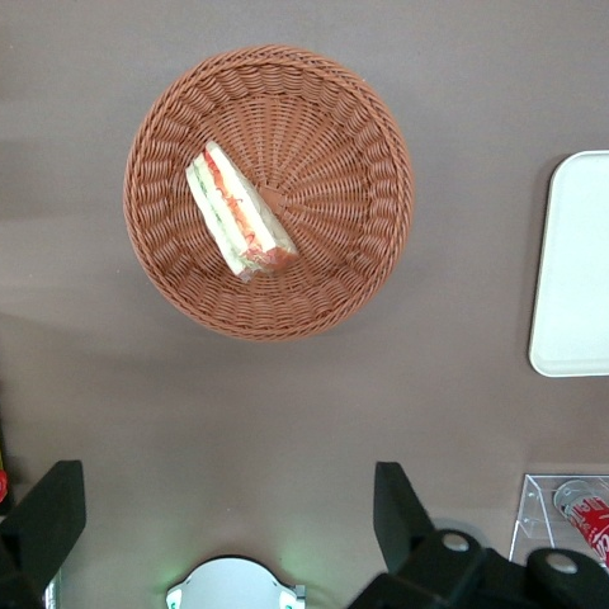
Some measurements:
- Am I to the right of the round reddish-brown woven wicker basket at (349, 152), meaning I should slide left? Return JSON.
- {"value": false}
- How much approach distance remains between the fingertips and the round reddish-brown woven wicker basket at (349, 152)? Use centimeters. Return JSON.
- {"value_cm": 38.9}
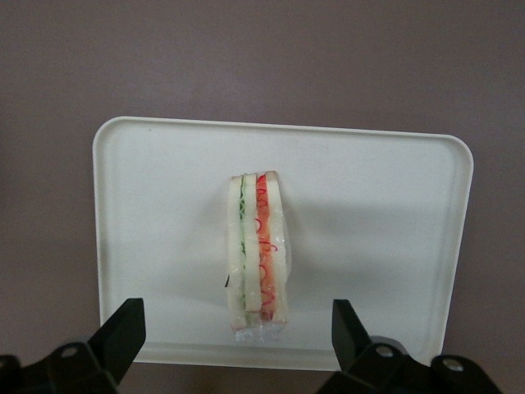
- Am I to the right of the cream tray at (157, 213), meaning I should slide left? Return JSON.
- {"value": true}
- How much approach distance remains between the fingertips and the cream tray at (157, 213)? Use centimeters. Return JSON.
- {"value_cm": 17.5}
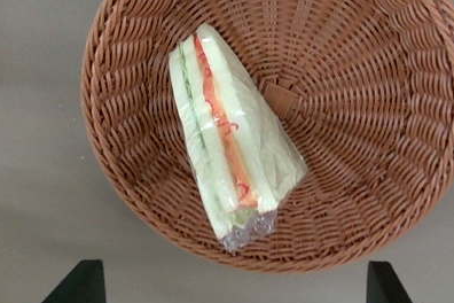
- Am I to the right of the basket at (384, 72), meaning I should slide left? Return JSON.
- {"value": false}
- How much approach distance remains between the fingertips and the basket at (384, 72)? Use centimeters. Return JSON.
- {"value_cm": 20.5}
